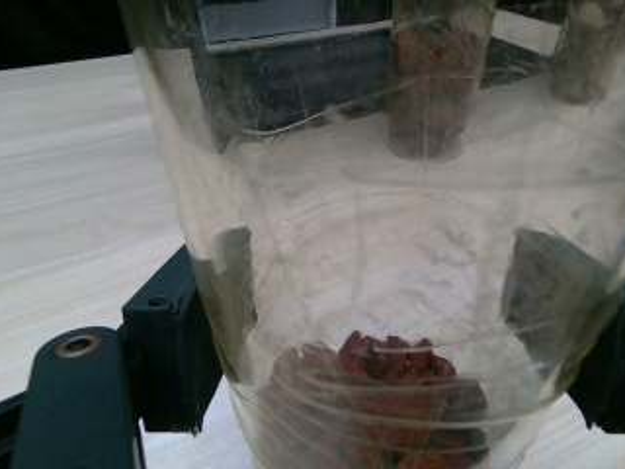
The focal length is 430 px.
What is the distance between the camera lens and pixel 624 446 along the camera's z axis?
0.139 m

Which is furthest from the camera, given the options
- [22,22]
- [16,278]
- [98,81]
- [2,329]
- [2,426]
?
[22,22]

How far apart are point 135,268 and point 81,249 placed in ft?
0.130

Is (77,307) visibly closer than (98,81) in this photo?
Yes

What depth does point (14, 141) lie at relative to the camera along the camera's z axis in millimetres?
350

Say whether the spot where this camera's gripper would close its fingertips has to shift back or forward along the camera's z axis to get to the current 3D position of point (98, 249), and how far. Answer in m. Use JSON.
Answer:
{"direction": "forward", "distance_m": 0.130}

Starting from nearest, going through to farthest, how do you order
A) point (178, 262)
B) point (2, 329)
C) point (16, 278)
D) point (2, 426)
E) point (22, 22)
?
point (2, 426) < point (178, 262) < point (2, 329) < point (16, 278) < point (22, 22)

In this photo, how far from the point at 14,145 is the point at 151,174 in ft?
0.423

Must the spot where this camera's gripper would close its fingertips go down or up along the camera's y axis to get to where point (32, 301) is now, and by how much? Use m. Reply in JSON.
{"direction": "down", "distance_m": 0.025}

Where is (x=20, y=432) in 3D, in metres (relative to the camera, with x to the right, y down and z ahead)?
(-0.035, 0.024, 0.053)

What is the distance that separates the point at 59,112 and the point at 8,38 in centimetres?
207.0

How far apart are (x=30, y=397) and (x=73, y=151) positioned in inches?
12.61

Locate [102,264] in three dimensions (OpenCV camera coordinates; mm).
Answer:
(-110, 16, 232)

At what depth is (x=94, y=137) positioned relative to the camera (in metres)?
0.349

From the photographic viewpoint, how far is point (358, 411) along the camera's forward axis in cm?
6.6

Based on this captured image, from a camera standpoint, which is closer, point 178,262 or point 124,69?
point 178,262

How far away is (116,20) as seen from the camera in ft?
7.208

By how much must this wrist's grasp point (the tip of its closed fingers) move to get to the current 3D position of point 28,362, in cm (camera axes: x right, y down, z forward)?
(-13.7, 4.6, 7.3)

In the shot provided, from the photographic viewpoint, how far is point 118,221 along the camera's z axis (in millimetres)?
261

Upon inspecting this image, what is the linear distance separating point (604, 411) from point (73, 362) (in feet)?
0.289

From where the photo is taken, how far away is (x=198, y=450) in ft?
0.494

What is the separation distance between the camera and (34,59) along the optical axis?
2067 millimetres

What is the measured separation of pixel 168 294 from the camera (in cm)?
7.6

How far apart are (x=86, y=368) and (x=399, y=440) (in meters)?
0.049

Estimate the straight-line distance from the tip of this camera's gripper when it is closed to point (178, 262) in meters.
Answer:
0.051

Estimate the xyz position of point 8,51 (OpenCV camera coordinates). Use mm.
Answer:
(-1351, -816, 1989)

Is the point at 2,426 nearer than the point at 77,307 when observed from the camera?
Yes
